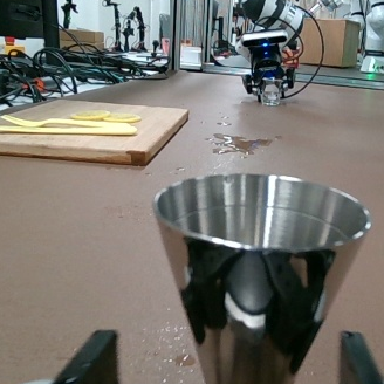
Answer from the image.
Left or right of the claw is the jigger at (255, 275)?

right

